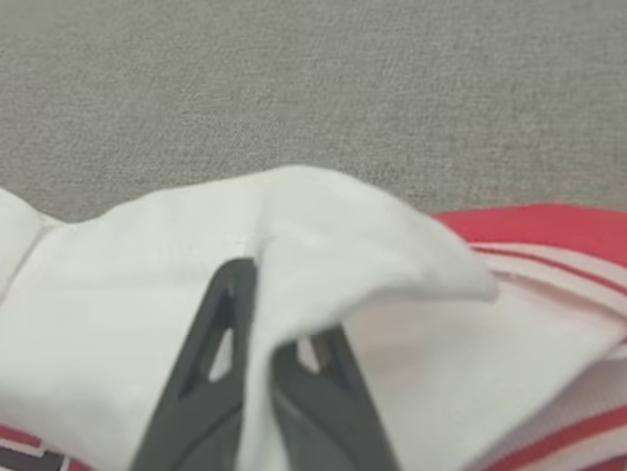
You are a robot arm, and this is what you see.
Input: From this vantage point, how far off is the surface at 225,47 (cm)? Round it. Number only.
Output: 28
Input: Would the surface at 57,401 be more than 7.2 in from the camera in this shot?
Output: No
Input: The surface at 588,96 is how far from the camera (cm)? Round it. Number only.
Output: 20
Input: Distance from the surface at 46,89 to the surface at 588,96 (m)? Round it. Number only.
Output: 0.20
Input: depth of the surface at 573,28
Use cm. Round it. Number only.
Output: 22
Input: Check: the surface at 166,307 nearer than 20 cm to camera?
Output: Yes
